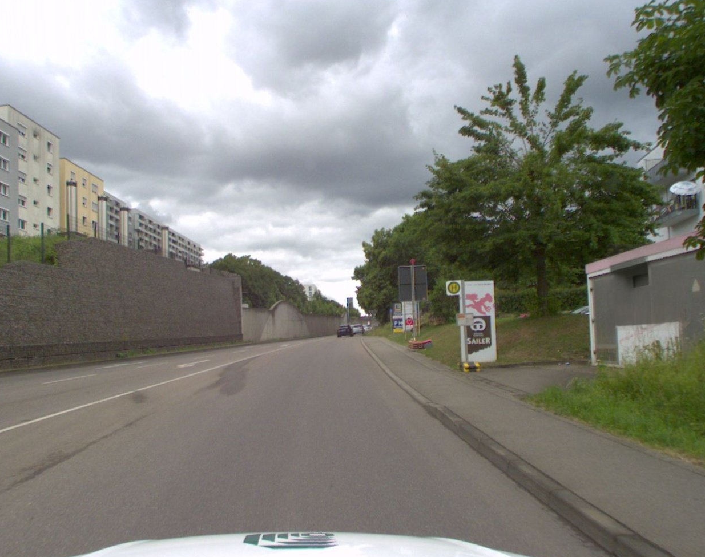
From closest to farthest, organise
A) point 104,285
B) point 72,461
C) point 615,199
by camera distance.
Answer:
1. point 72,461
2. point 615,199
3. point 104,285

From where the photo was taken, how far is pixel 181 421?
826 centimetres

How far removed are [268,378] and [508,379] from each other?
6.29 m

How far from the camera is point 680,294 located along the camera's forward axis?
11922mm

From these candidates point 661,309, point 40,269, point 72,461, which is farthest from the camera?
point 40,269

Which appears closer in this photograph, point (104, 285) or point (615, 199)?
point (615, 199)

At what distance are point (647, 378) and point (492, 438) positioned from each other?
2.55m

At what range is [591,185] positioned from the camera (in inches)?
745

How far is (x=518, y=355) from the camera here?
16.9m

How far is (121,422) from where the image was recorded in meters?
8.11

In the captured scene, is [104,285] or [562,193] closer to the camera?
[562,193]

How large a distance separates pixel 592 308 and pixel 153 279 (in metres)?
26.0

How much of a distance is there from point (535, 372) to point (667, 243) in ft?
12.3

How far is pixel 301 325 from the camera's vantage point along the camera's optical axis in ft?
245

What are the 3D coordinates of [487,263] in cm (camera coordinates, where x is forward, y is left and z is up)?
(1949, -438, 41)

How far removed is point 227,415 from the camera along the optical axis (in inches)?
347

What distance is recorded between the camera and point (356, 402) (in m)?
10.4

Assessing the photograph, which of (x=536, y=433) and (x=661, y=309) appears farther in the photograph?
(x=661, y=309)

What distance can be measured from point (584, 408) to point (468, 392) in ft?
9.39

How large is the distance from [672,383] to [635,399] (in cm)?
91

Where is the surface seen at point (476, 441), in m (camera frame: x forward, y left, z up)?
(6.95, -1.49, -2.00)

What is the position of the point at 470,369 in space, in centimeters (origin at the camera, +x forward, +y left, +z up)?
(1540, -310, -247)

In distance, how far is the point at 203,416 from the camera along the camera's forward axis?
884 centimetres
